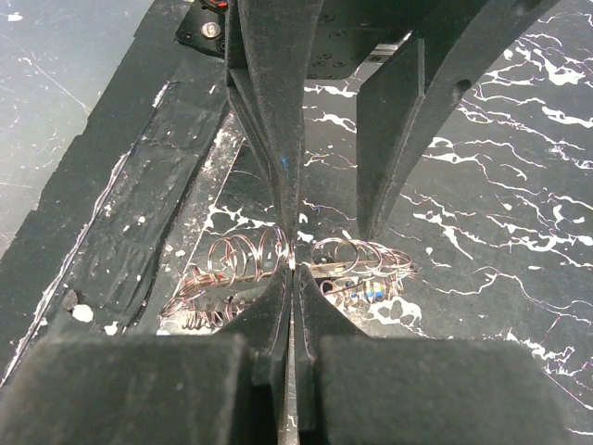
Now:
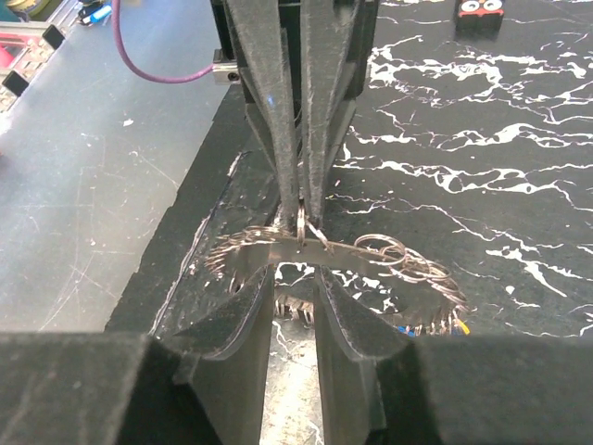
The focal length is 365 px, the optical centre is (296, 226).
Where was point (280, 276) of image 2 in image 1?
[211, 225]
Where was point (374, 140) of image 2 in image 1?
[318, 89]
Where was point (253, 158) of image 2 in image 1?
[183, 90]
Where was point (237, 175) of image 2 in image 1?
[164, 107]
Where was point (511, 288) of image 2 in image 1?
[430, 249]
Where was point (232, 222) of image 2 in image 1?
[156, 162]
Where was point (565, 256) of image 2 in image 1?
[476, 223]
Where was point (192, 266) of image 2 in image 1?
[107, 207]
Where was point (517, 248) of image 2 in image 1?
[439, 214]
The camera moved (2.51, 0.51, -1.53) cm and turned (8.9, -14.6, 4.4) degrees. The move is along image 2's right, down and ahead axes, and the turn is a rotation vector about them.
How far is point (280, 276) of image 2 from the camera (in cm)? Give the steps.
Same point in image 1: (211, 225)
Lens distortion: small
With the camera's turn undone = (211, 225) rotated by (-8.9, 14.6, -4.4) degrees = (307, 285)
Shift in x = 307 − 280 = 27 px
Pixels from centre = 307 − 296 = 11 px
Depth = (focal length × move right − pixels from centre × move ahead) ÷ shift = (365 × 2.51 − 11 × (-1.53)) ÷ 27 = (916.15 − (-16.83)) ÷ 27 = 932.98 ÷ 27 = 34.6 cm
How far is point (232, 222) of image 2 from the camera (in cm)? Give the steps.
Same point in image 1: (156, 162)
Lens distortion: small
With the camera's turn undone = (156, 162) rotated by (-8.9, 14.6, -4.4) degrees = (254, 228)
Shift in x = 254 − 232 = 22 px
Pixels from centre = 254 − 296 = -42 px
Depth = (focal length × move right − pixels from centre × move ahead) ÷ shift = (365 × 2.51 − (-42) × (-1.53)) ÷ 22 = (916.15 − 64.26) ÷ 22 = 851.89 ÷ 22 = 38.7 cm
